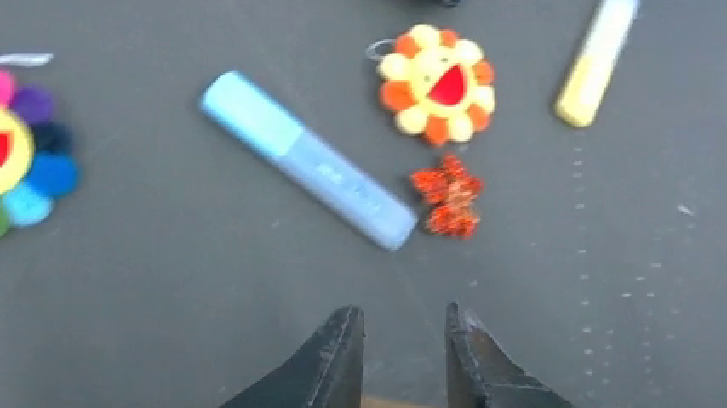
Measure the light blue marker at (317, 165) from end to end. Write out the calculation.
Real span: about 11.7 cm
Endpoints: (212, 85), (408, 235)
Apparent span = sqrt((408 - 212)^2 + (235 - 85)^2) = 247 px
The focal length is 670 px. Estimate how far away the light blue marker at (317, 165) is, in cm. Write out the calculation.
Depth = focal length * real span / apparent span = 670 * 11.7 / 247 = 31.7 cm
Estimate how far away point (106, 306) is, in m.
0.280
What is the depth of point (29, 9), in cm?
30.2
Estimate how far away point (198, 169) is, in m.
0.312
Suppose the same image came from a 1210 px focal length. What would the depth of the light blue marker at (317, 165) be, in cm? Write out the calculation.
Depth = focal length * real span / apparent span = 1210 * 11.7 / 247 = 57.3 cm
